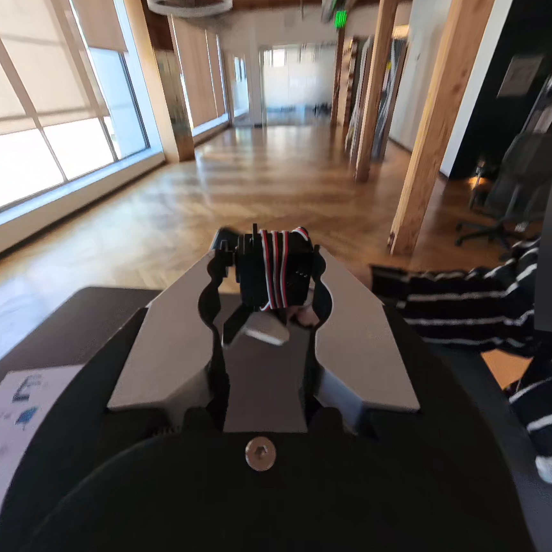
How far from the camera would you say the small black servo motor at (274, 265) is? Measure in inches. 5.6 inches
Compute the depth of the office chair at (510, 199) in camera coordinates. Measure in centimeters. 220.9 centimeters
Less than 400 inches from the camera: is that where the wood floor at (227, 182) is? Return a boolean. true
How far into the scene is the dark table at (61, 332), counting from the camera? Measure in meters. 0.455 meters
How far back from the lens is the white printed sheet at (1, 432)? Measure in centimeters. 32.2 centimeters
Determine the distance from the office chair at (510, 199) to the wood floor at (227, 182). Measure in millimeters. 3775 millimeters
